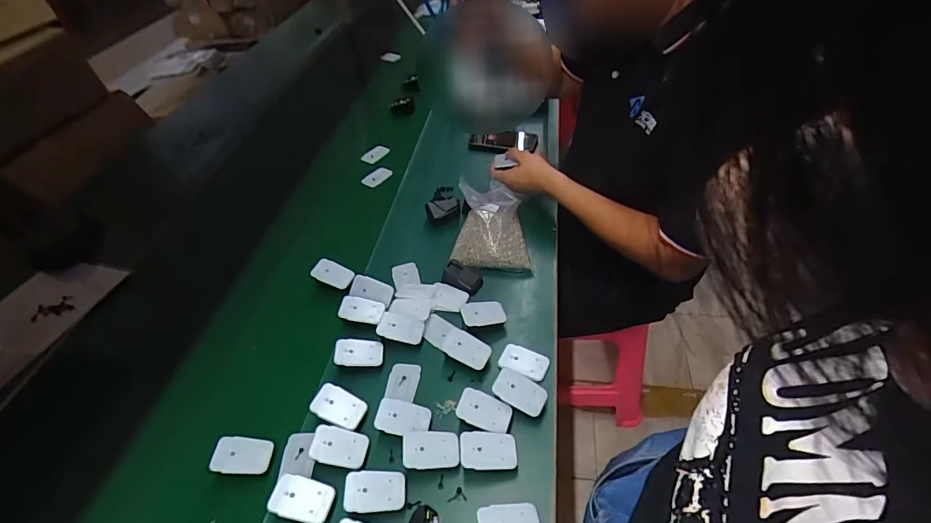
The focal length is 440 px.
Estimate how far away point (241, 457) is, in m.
0.584
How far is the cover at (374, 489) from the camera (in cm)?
53.5
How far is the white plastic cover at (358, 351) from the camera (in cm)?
67.5
